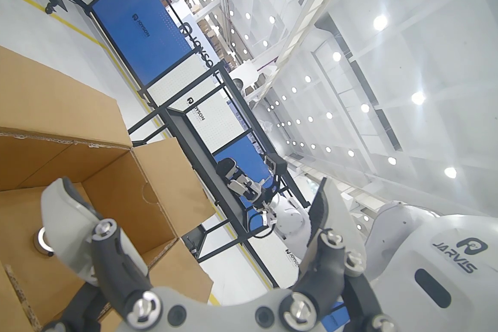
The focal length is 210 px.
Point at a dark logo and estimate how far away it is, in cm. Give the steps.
Position in the image: (136, 17)
Endpoints: (133, 14), (147, 37)
Size in pixels = sqrt((147 - 133)^2 + (37 - 14)^2) = 27 px
Real size: about 38.9 cm
Distance from the camera = focal length * real size / size in pixels = 210 * 38.9 / 27 = 302.6 cm
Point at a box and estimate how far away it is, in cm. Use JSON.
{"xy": [33, 125], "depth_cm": 24.4}
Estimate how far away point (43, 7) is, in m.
1.855
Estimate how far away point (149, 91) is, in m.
3.043
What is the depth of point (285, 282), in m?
3.325
